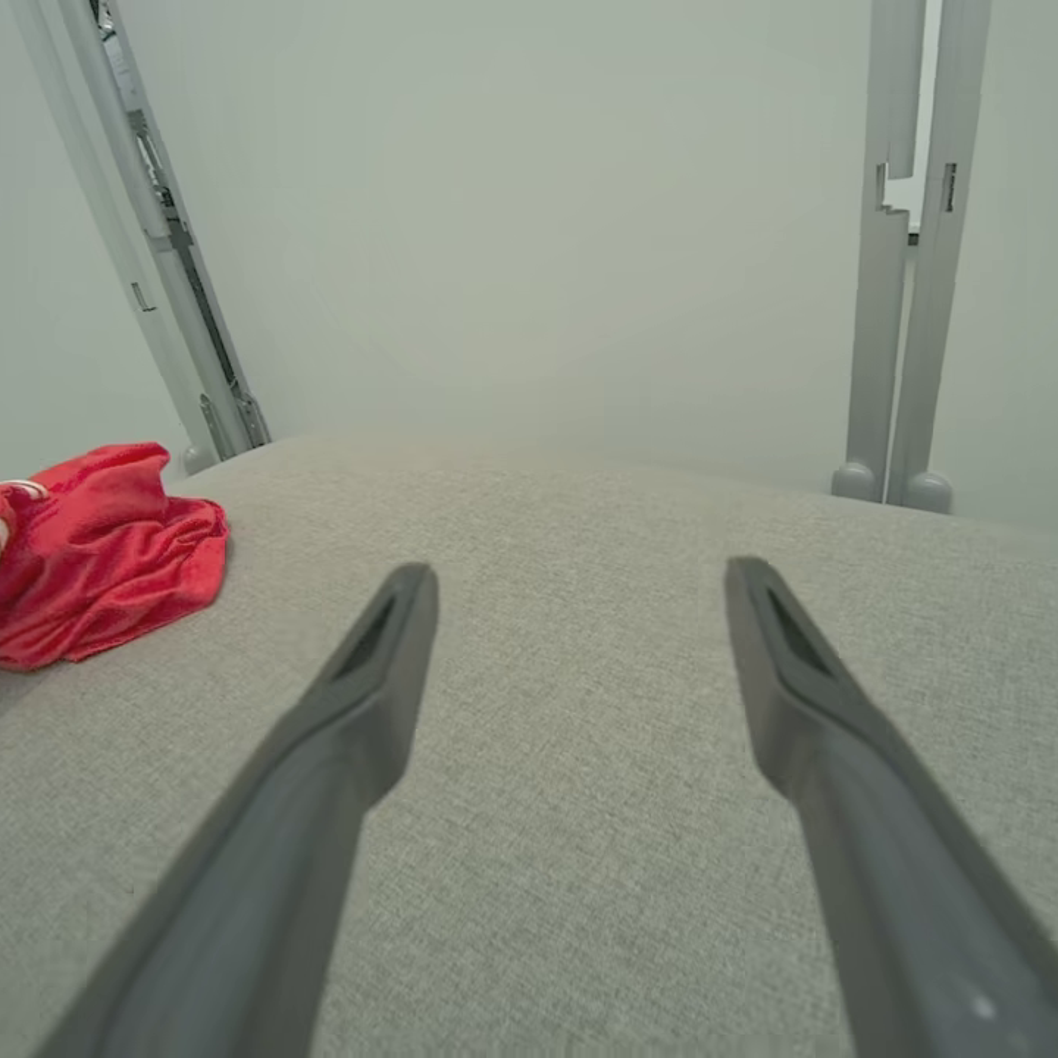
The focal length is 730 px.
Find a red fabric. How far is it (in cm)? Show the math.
Location: (109, 567)
Opposite edges: (31, 490), (89, 654)
Apparent span = √((89 - 31)² + (654 - 490)²) = 174 px
Real span ≈ 8.8 cm
Depth = focal length · real span / apparent span = 730 · 8.8 / 174 = 36.9 cm
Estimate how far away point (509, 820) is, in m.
0.240
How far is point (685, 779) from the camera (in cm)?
24.4
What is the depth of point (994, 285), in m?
0.567
